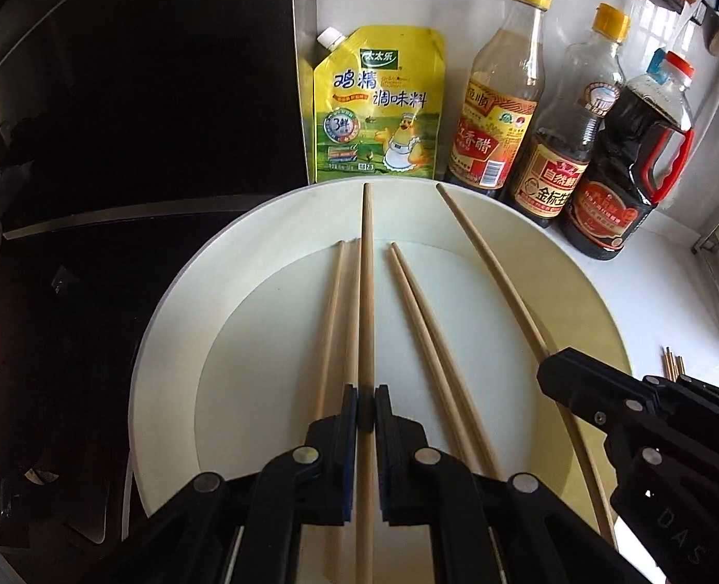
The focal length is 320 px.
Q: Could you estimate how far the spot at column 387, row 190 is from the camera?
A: 217 mm.
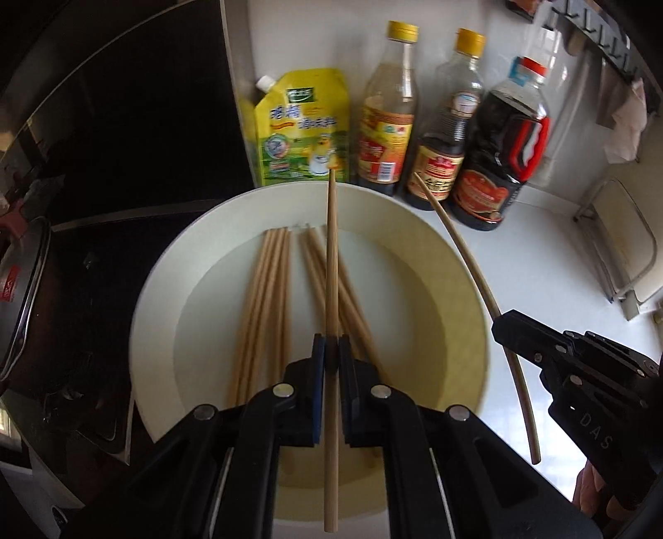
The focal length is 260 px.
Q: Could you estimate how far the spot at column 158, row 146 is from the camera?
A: 245 mm.
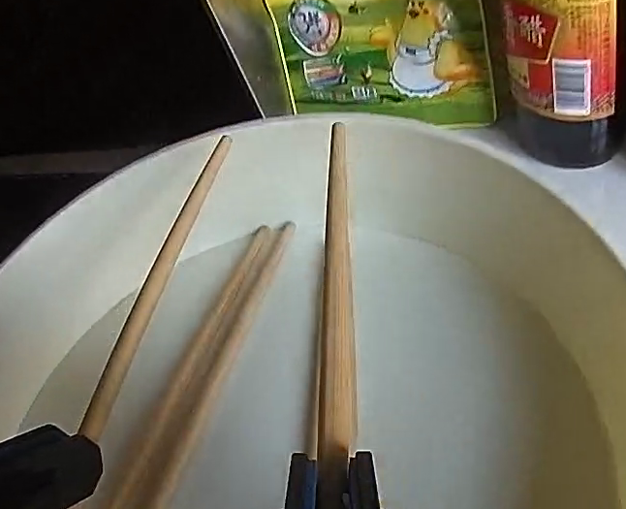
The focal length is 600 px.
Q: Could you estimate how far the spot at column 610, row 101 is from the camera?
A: 250 mm.
